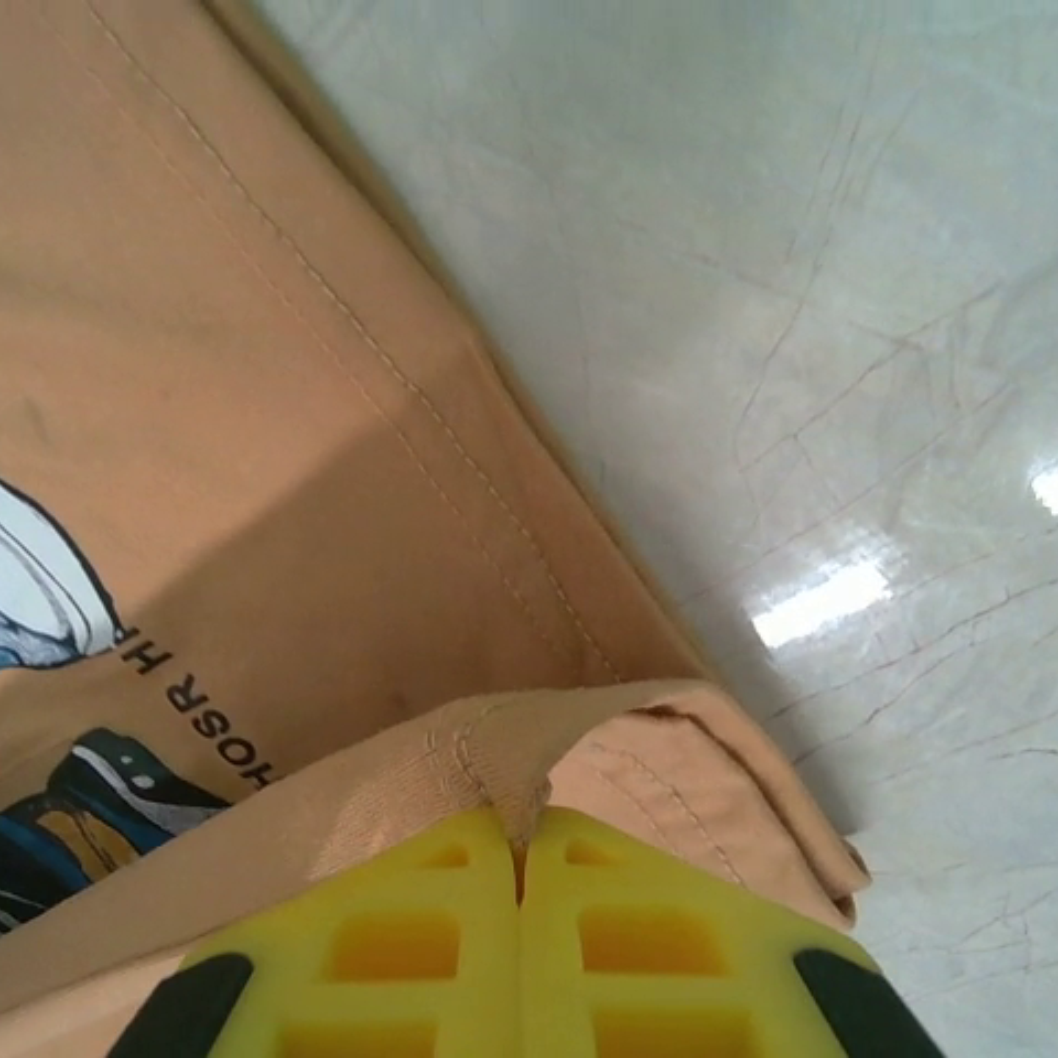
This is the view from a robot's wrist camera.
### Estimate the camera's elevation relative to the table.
about 11.6cm

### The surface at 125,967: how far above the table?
about 4.5cm

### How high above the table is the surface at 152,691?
about 0.0cm

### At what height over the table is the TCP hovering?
about 5.0cm

